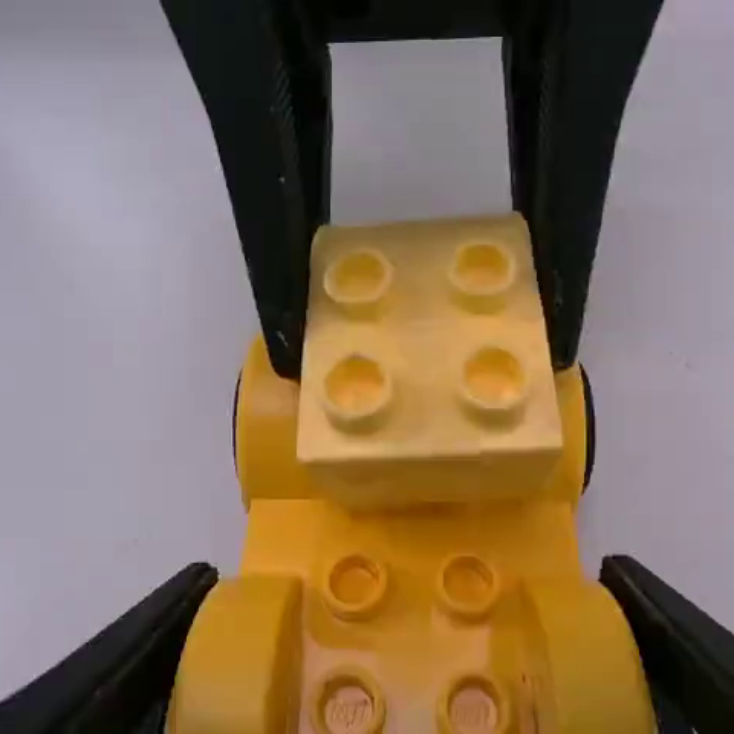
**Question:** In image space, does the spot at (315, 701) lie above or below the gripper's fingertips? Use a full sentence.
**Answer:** The spot at (315, 701) appears below the gripper's fingertips in the 2D image.

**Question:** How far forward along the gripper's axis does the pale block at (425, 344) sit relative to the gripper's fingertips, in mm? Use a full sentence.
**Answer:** Ignoring sideways offset, the pale block at (425, 344) is ahead of the fingertips along the approach axis by 7 mm.

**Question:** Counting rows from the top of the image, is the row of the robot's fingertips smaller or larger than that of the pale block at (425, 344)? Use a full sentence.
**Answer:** The row number is larger for the robot's fingertips.

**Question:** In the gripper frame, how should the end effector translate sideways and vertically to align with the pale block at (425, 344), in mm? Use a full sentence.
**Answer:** The alignment correction needed for the pale block at (425, 344) in the gripper's own frame is 2 mm to the right and 40 mm up.

